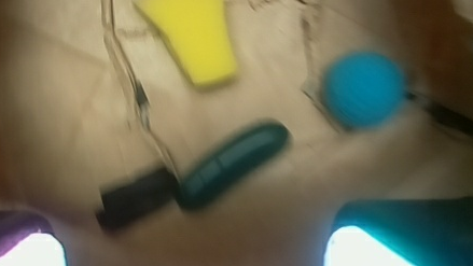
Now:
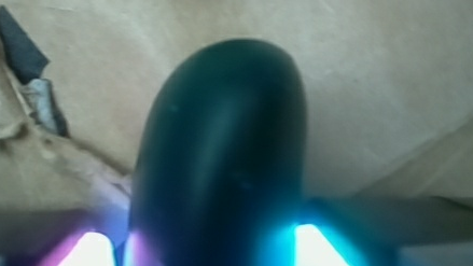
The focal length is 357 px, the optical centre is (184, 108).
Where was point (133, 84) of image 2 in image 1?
[171, 117]
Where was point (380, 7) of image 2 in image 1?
[251, 115]
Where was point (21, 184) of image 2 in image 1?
[130, 138]
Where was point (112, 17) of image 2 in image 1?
[171, 95]
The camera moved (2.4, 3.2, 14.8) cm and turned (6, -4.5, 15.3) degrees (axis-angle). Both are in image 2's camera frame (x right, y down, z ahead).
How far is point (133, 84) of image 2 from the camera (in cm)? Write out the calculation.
In image 1: (171, 117)
Lens distortion: small
Without the rotation = (171, 117) rotated by (-6, 4.5, -15.3) degrees = (207, 154)
Disparity in x = 207 - 133 = 74 px
Pixels from centre = 207 - 184 = 23 px
Depth = (focal length * move right - pixels from centre * move ahead) / disparity = (357 * 2.4 - 23 * 14.8) / 74 = (856.8 - 340.4) / 74 = 516.4 / 74 = 7.0 cm
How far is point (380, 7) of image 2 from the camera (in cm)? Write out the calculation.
In image 1: (251, 115)
Lens distortion: too large to triangulate
Depth: about 6.4 cm
